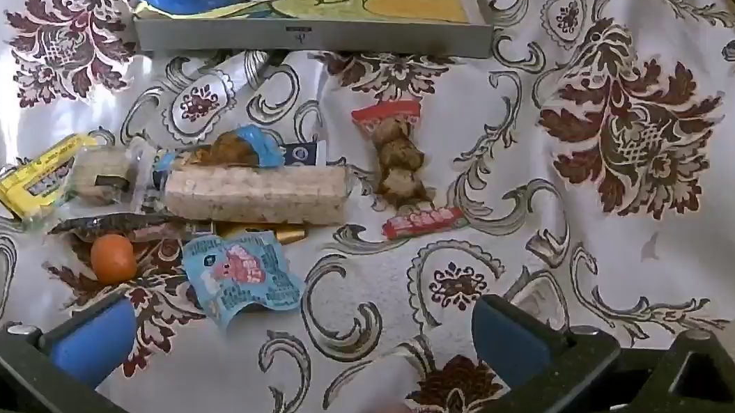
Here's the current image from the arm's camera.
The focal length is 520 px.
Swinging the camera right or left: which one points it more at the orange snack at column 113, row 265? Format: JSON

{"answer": "left"}

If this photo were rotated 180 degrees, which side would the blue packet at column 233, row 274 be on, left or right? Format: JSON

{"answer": "right"}

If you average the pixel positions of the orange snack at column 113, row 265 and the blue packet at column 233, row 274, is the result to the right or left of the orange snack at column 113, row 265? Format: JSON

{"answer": "right"}

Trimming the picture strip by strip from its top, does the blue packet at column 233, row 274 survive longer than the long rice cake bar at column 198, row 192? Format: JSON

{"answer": "yes"}

